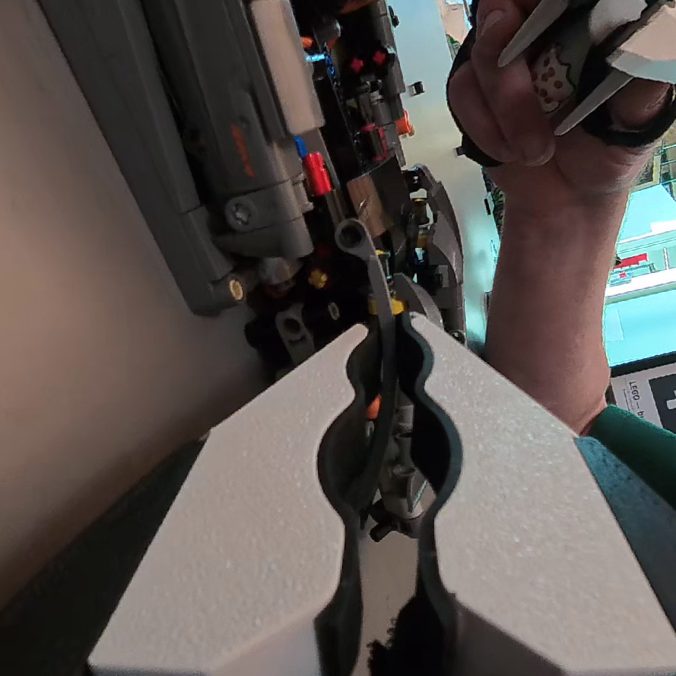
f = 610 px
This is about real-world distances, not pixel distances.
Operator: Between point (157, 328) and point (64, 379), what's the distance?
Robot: ~28 millimetres
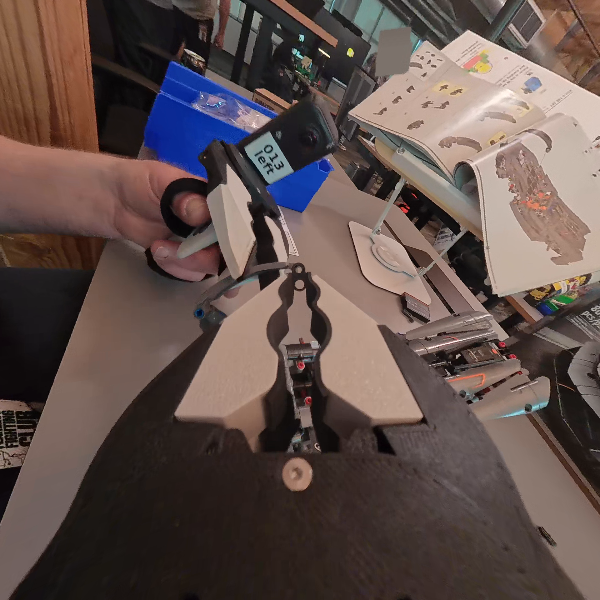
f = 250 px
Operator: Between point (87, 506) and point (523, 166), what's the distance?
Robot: ~526 millimetres
